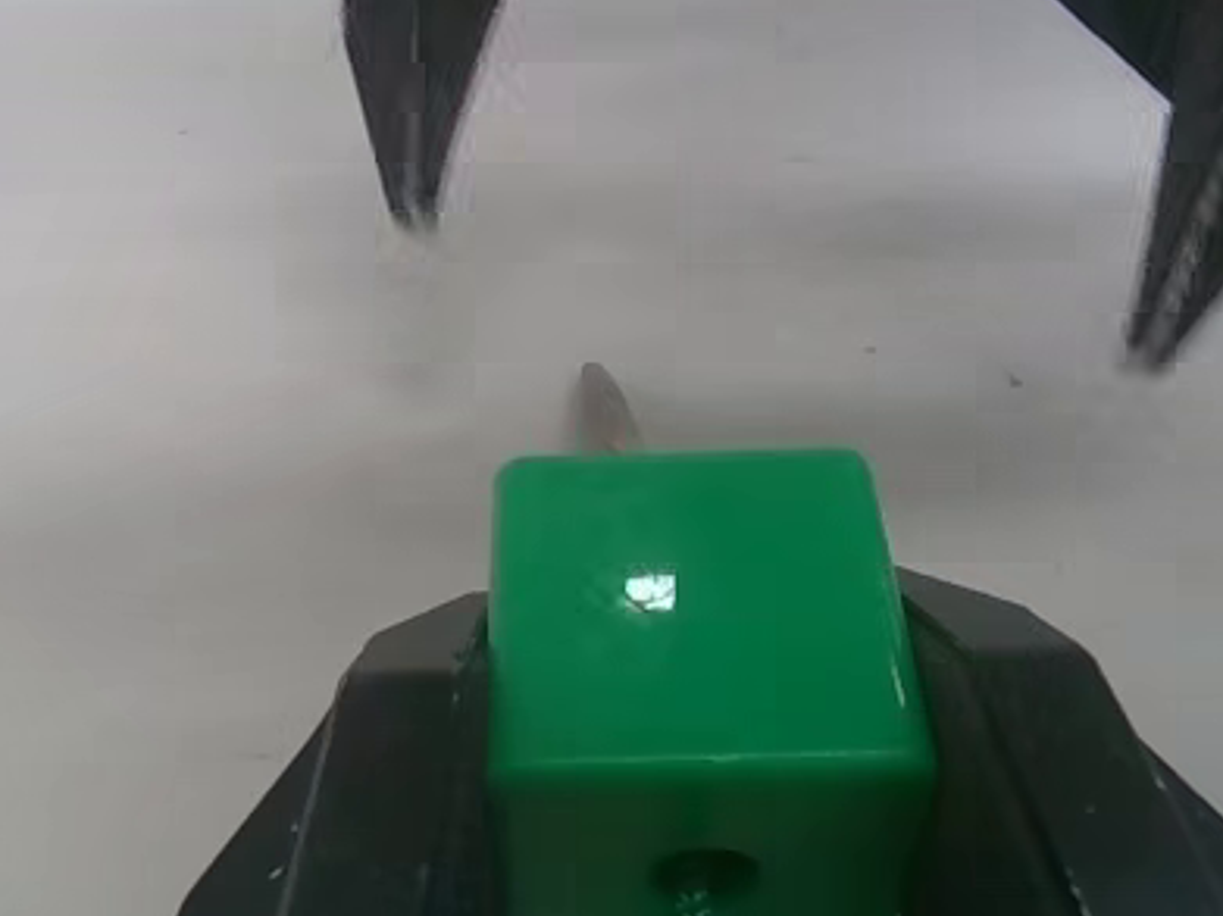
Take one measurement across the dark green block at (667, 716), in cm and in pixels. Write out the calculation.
Actual size ≈ 2.7 cm
Opposite edges: (493, 721), (922, 710)
Apparent size = √((922 − 493)² + (721 − 710)²) = 429 px
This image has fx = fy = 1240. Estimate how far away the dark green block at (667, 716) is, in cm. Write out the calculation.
Depth = focal length × actual size ÷ apparent size = 1240 × 2.7 ÷ 429 = 7.8 cm
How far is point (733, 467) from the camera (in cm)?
8.9
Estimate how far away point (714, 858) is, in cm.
8.0
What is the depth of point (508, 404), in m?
0.135
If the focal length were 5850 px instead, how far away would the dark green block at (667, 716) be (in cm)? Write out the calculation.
Depth = focal length × actual size ÷ apparent size = 5850 × 2.7 ÷ 429 = 36.8 cm
